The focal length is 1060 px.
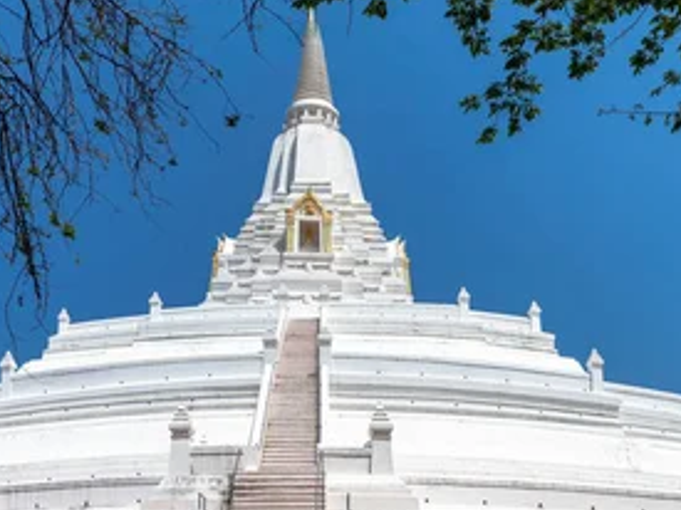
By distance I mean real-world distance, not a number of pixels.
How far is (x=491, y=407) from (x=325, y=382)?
16.1 feet

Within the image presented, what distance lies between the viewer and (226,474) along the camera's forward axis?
20642 millimetres

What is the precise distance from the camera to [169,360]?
30376 millimetres

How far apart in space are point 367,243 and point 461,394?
60.1 feet

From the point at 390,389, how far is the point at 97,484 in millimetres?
8375

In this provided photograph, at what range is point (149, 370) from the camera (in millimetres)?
30255

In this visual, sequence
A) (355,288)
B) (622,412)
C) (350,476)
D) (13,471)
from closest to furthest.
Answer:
(350,476)
(13,471)
(622,412)
(355,288)

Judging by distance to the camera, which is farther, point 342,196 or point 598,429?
point 342,196

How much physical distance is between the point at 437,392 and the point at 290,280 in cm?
1270

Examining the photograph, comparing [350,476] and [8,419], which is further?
[8,419]

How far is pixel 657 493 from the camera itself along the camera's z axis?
87.2 ft

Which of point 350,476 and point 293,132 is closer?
point 350,476

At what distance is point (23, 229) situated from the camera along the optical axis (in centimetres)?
851

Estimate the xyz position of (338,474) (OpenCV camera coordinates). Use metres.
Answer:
(-0.05, 4.34, 20.96)

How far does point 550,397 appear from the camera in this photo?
2962 centimetres

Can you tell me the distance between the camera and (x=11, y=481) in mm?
26465

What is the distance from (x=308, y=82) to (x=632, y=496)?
3330 cm

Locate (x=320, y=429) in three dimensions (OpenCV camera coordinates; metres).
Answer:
(-0.47, 4.08, 24.73)

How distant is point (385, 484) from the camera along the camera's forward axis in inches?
811

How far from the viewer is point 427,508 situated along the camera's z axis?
23506mm

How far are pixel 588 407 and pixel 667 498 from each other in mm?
4068

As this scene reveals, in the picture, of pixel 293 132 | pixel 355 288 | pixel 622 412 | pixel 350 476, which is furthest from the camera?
pixel 293 132

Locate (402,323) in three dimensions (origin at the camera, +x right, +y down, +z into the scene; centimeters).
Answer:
(196, 217, 3369)
